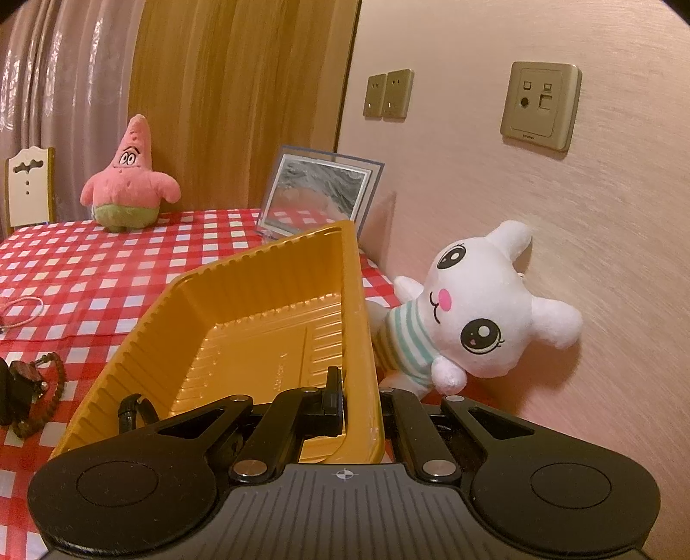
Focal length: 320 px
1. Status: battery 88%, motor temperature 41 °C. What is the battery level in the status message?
The battery level is 88%.
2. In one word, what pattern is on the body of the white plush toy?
Stripes
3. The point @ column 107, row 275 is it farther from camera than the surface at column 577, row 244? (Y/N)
Y
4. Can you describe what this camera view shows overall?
A black gripper is in the foreground, in front of a yellow ribbed bin on a table with a red and white checked cloth. A white plush toy with a striped body leans against the wall on the right, and a pink plush character sits toward the back. A clear frame stands behind the bin, and a few small items lie on the left side of the table.
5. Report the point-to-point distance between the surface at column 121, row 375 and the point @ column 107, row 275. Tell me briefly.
About 32.9 centimetres.
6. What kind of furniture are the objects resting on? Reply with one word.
Table
